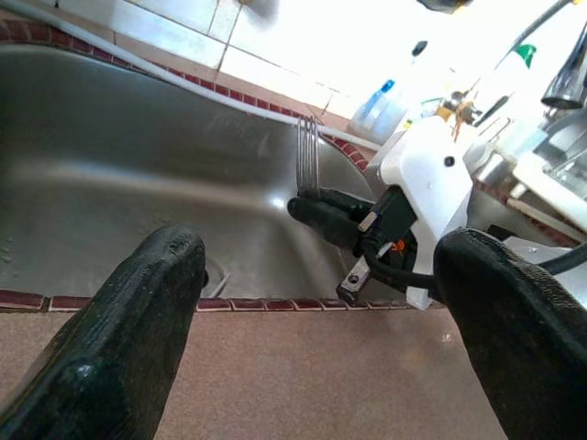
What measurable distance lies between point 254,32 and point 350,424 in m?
0.490

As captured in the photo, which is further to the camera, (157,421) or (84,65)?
(84,65)

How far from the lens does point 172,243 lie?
8.5 cm

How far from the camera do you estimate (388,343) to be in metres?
0.222

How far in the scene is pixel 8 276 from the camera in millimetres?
304

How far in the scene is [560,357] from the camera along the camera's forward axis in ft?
0.197

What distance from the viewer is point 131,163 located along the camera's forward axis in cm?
45.6

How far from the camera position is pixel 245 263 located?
0.475 m

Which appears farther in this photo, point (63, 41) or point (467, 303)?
point (63, 41)

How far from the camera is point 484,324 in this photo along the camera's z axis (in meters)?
0.079

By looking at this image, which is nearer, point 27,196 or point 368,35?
point 27,196

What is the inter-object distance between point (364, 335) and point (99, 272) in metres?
0.276

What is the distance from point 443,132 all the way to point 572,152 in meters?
0.792

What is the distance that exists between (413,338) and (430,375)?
0.025m

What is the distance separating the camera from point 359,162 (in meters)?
0.506

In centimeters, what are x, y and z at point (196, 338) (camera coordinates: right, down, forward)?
(-4.5, 5.4, 16.4)

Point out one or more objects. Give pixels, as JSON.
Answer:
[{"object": "fork", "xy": [306, 165]}]

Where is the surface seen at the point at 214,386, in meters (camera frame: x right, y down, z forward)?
(-0.034, 0.069, 0.150)
